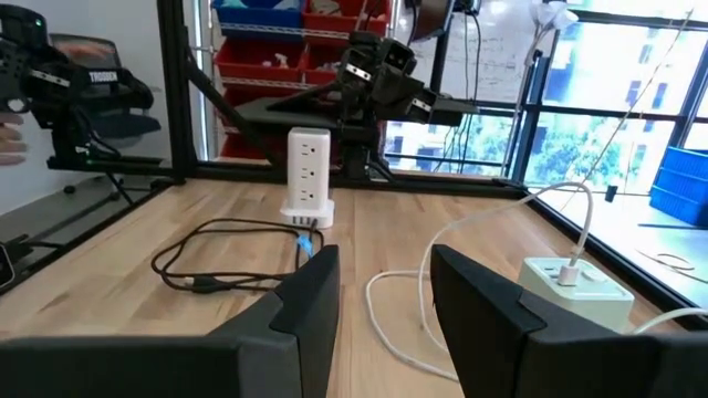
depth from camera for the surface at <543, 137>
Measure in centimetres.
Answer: 327.4 centimetres
